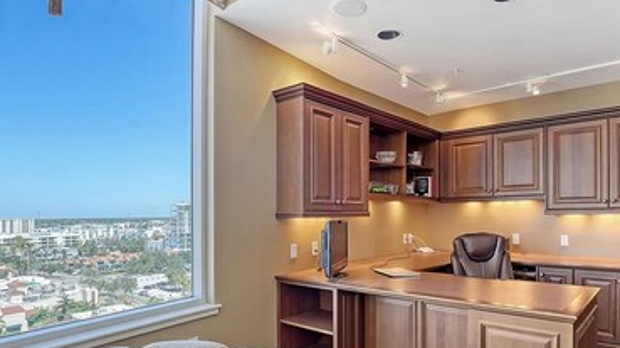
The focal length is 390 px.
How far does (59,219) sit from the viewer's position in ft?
7.59

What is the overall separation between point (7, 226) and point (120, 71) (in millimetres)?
1050

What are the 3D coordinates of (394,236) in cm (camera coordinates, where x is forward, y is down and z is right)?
(457, 77, 107)

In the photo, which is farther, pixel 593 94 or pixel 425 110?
pixel 425 110

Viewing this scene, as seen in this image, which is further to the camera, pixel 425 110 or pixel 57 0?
pixel 425 110

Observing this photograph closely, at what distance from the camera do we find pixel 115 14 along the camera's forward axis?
8.64ft

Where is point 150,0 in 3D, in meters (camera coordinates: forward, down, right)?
(2.82, -1.09, -0.98)

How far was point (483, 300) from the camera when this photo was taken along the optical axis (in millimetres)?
1994

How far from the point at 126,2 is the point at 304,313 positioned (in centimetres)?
253

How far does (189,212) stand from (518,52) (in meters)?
2.92

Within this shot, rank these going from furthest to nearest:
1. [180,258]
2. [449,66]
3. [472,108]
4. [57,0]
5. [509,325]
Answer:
[472,108] > [449,66] > [180,258] > [57,0] > [509,325]

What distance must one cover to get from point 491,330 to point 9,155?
8.57ft

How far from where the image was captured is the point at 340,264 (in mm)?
2991

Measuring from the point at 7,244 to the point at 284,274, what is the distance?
1729 mm

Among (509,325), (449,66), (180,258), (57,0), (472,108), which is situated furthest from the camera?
(472,108)

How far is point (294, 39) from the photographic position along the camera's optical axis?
325 centimetres

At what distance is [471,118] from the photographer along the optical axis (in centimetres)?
468

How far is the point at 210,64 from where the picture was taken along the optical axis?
2.96 meters

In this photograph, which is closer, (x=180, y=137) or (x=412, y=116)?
(x=180, y=137)

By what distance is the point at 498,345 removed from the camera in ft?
6.16

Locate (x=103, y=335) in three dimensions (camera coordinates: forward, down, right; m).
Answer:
(2.29, 0.91, -1.12)

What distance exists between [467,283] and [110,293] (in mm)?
2275

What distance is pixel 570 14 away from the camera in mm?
2513
